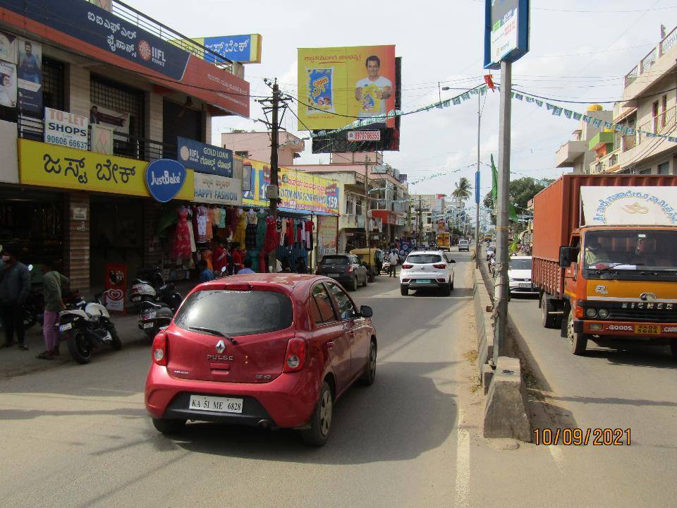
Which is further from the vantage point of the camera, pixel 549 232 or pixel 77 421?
pixel 549 232

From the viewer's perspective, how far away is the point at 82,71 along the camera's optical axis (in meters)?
14.1

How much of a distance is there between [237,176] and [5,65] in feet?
27.4

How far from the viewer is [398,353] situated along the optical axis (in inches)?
396

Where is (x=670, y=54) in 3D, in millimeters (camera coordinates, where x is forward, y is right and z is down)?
(20891, 12455, -7478)

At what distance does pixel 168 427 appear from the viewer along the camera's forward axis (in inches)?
210

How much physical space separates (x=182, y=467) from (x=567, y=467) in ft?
10.7

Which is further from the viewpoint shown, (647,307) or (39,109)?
(39,109)

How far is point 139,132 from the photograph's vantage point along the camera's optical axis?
16.7 m

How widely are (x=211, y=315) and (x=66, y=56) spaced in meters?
11.2

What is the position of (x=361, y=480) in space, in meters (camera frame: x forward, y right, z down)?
(4.42, 0.18, 1.80)

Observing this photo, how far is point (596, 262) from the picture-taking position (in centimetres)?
920

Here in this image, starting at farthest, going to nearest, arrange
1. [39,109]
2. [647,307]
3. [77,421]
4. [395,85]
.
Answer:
1. [395,85]
2. [39,109]
3. [647,307]
4. [77,421]

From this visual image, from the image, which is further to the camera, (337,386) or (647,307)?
(647,307)

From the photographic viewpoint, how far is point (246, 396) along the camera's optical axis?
482 cm

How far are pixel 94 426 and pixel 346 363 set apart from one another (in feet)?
8.81

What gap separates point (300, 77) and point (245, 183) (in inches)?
859

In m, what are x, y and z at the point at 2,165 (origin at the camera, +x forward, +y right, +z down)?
(10.27, -6.20, -1.63)

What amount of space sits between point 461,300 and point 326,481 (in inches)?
626

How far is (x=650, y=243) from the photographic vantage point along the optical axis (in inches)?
362

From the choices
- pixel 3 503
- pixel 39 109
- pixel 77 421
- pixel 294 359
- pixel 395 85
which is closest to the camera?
pixel 3 503

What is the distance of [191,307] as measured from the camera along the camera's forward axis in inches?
210

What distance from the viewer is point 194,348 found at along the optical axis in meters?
5.02
